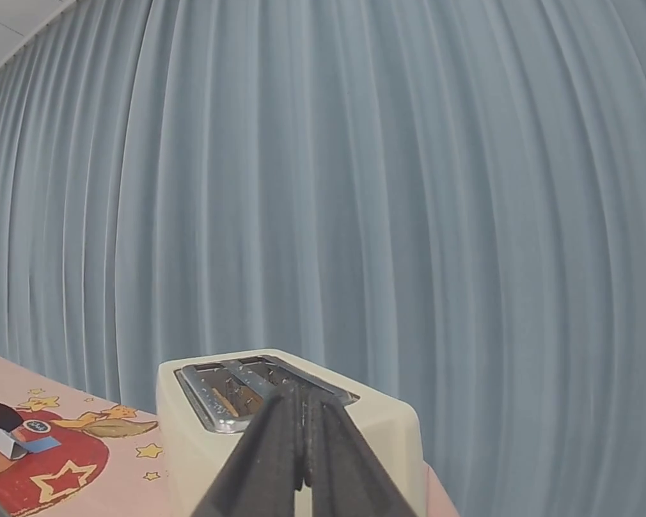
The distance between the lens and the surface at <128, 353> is 1145 mm.
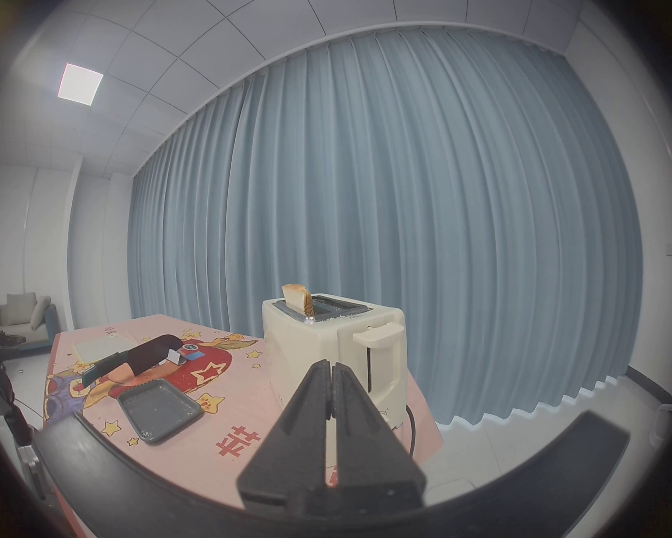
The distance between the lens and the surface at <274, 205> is 1086 mm.
